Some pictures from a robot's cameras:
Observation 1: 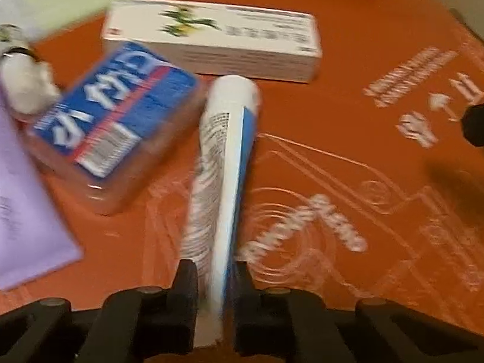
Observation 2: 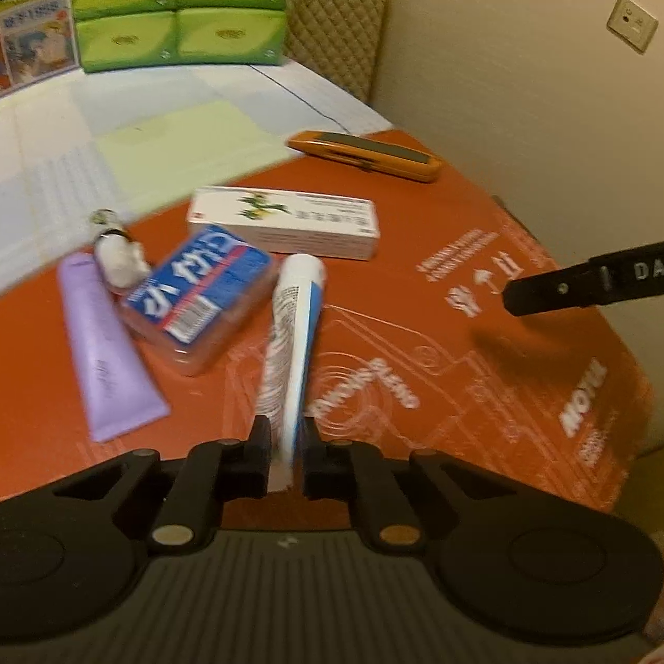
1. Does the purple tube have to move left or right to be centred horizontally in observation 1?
right
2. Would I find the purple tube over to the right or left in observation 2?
left
